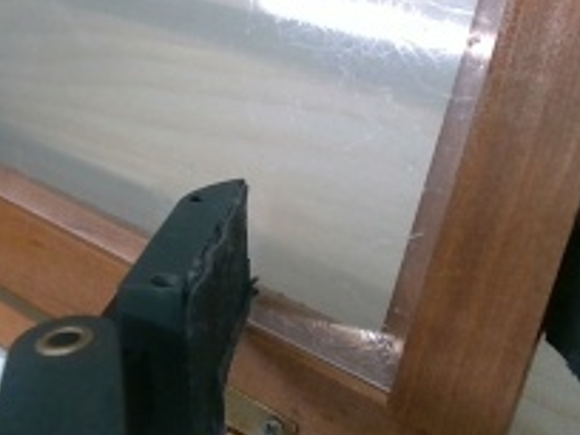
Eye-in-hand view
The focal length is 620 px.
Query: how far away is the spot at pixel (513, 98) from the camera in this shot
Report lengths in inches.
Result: About 3 in.
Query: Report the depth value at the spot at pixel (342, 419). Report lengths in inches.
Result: About 3 in.
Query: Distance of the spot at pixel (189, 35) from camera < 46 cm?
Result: Yes.
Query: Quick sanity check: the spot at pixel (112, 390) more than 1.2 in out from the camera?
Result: Yes.
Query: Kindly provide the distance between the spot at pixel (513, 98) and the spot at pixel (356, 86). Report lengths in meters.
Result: About 0.12 m.
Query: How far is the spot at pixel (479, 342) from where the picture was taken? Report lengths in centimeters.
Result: About 8 cm.
